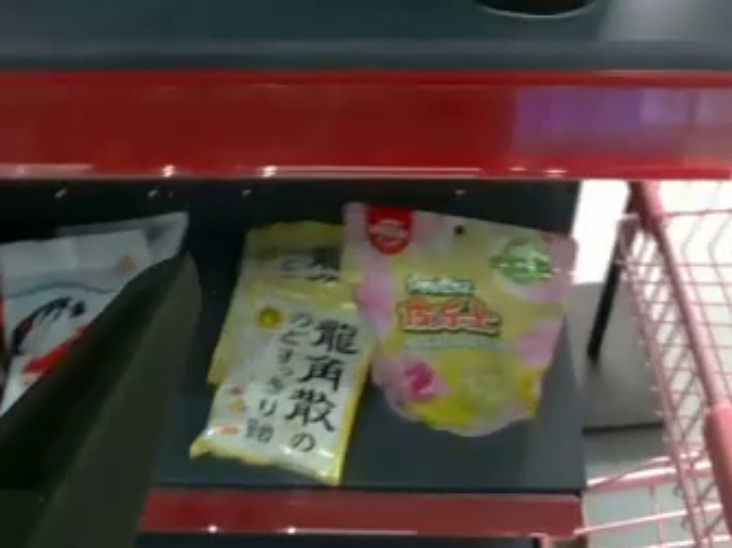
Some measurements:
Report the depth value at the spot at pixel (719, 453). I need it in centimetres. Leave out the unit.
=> 37.6
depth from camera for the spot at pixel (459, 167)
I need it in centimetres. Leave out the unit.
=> 27.3
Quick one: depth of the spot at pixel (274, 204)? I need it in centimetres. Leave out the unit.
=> 76.2
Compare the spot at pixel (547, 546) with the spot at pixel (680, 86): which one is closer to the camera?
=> spot at pixel (680, 86)
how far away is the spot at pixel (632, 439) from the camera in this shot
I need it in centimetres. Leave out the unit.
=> 111.9
